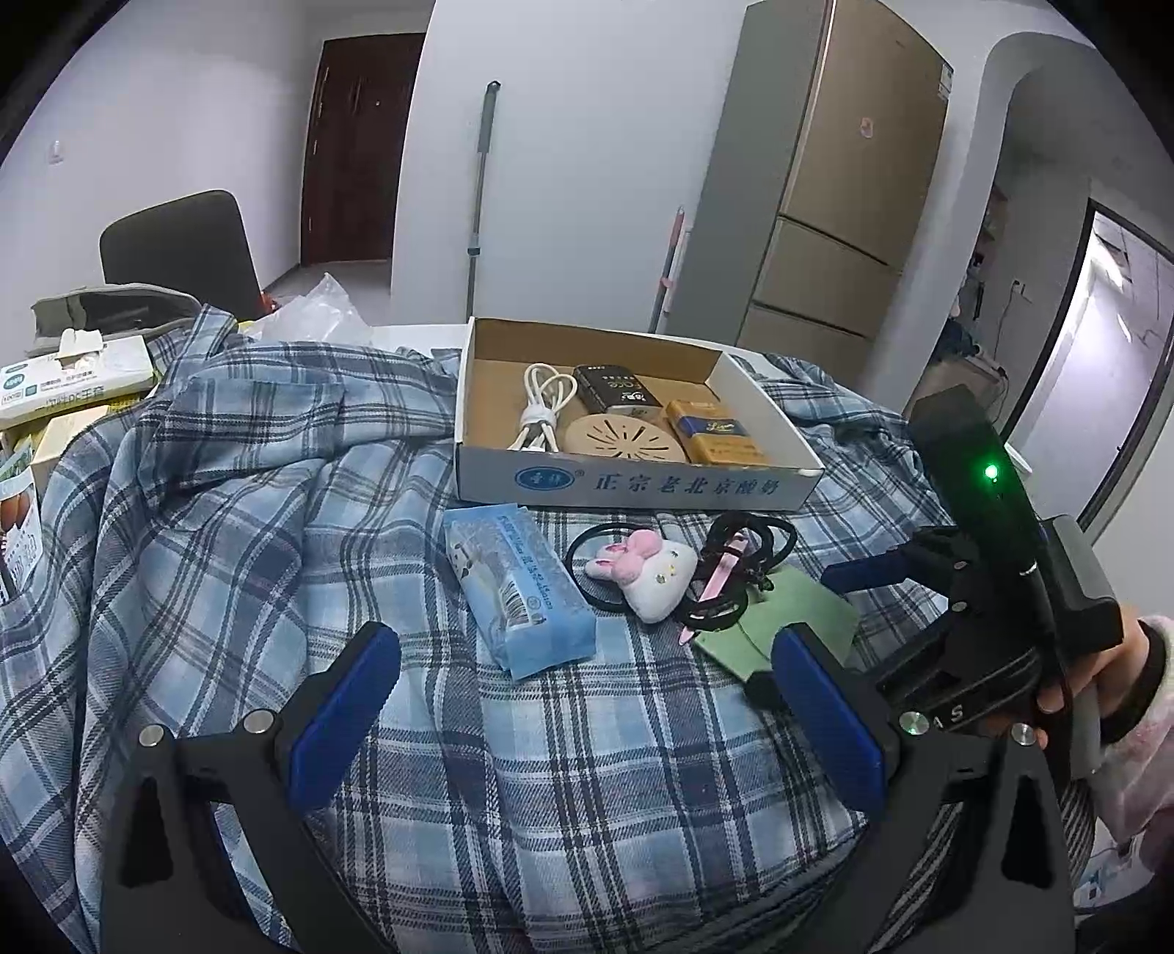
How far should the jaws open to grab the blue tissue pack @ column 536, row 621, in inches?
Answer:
About 1.7 in.
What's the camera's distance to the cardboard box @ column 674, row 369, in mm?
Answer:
About 408 mm.
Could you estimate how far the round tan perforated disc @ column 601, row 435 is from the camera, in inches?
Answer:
About 11.4 in.
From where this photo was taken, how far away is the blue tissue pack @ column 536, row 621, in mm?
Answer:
About 168 mm.
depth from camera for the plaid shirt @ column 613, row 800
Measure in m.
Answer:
About 0.137 m.
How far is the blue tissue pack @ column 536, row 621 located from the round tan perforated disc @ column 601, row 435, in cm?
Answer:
About 15.3 cm.
